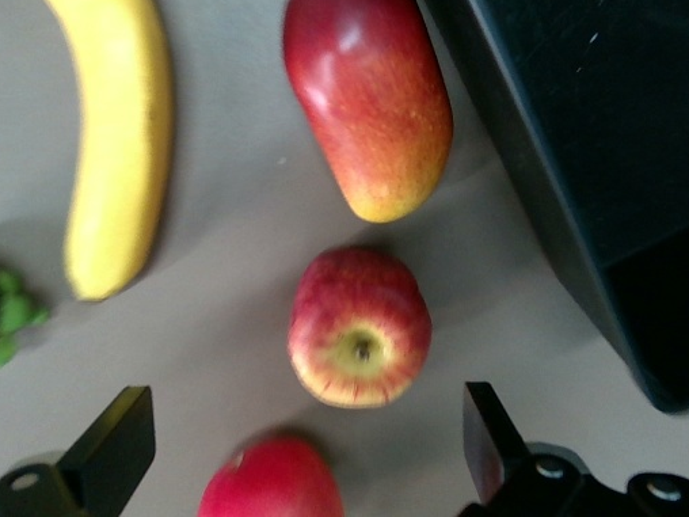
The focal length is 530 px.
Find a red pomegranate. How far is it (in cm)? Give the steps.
Pixel: (271, 479)
Edges: (216, 474), (332, 474)
Size in pixels = 332 - 216 = 116 px
Real size ≈ 6.3 cm
Depth = focal length × real size / size in pixels = 530 × 6.3 / 116 = 28.8 cm
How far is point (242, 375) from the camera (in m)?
0.296
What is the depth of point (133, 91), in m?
0.226
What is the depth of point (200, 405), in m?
0.300
